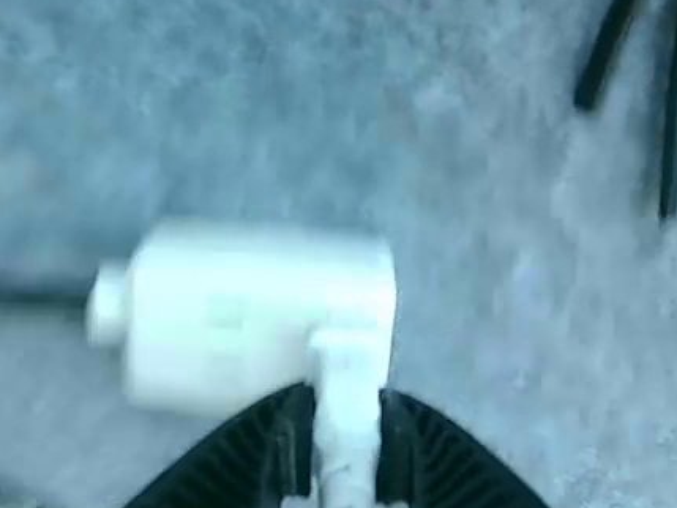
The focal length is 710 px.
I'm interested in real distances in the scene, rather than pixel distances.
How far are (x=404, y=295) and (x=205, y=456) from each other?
4.3 cm

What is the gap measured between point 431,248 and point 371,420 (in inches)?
1.18

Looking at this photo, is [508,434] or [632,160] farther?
[508,434]

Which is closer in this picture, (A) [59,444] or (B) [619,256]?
(B) [619,256]

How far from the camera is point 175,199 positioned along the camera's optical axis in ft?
0.365

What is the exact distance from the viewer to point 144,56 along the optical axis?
98 mm

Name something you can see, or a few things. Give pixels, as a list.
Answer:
- narrow white two-prong plug (343,497)

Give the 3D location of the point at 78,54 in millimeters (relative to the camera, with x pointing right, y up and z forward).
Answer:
(-34, 26, 98)

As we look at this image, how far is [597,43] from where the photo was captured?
9.7 centimetres

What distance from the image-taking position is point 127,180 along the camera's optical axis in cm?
10.9

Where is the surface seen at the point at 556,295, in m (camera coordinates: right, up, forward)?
(0.039, -0.008, 0.125)

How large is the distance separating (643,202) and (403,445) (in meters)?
0.055

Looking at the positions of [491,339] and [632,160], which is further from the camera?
[491,339]

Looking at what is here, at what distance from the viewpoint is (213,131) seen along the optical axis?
0.344 feet

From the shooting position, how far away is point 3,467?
14.9cm

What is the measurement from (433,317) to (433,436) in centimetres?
2.5

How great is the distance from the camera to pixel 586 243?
119 mm

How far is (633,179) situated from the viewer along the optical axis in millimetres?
111
